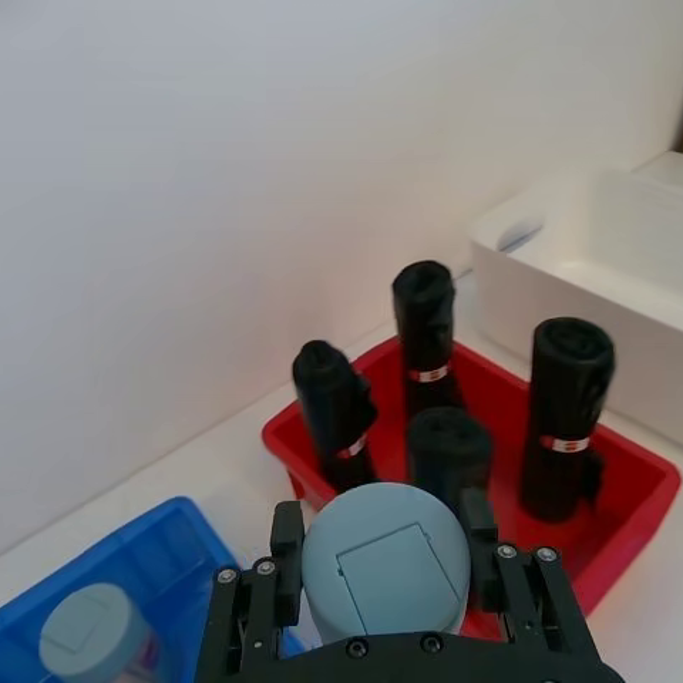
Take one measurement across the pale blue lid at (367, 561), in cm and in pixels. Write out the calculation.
Physical size ≈ 5.0 cm
Opposite edges: (301, 568), (468, 552)
Size in the image = √((468 - 301)² + (568 - 552)²) = 168 px
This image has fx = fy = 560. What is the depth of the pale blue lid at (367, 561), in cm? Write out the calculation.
Depth = focal length · physical size / size in the image = 560 · 5.0 / 168 = 16.7 cm
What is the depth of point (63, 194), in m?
0.356
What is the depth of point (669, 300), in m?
0.584
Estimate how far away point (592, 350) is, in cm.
31.7
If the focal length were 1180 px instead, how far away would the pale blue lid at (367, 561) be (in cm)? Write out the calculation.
Depth = focal length · physical size / size in the image = 1180 · 5.0 / 168 = 35.1 cm
